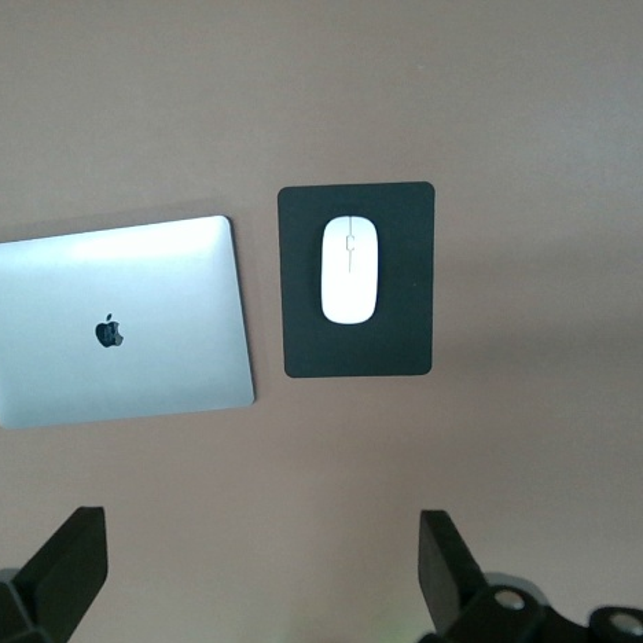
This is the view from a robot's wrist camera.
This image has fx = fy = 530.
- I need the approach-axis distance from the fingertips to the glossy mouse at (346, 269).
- Around 0.395 meters forward.
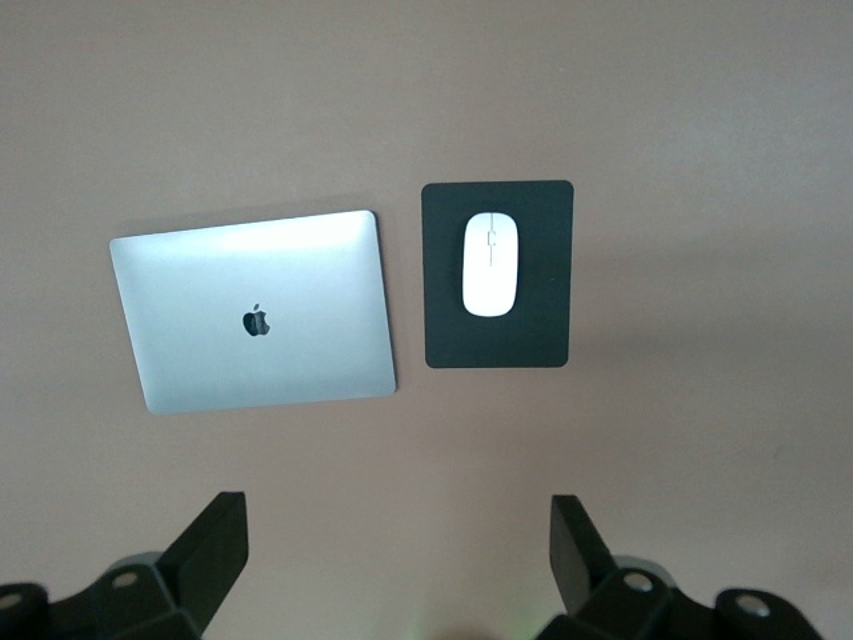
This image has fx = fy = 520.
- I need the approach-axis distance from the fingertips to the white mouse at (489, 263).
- Around 0.396 meters forward.
